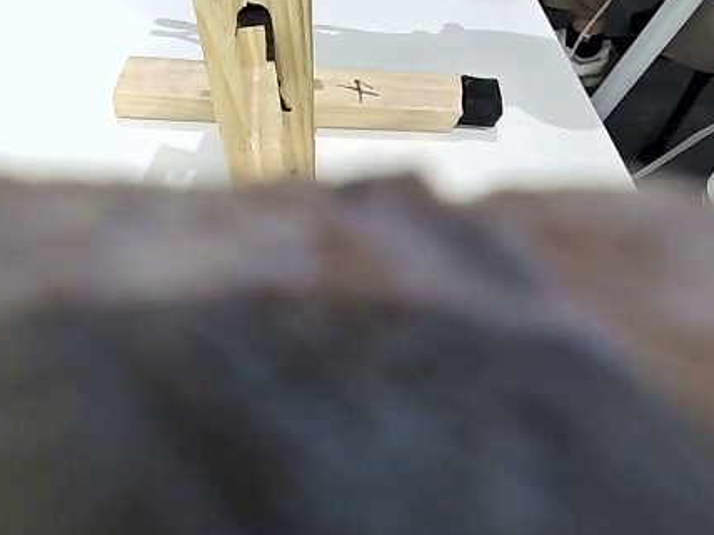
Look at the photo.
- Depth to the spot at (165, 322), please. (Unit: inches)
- About 4.1 inches
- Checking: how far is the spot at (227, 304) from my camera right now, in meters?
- About 0.111 meters
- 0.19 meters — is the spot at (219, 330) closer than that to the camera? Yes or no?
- Yes
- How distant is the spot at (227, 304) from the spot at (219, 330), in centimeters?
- About 1.0 centimeters
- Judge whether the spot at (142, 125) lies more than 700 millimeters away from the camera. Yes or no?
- No
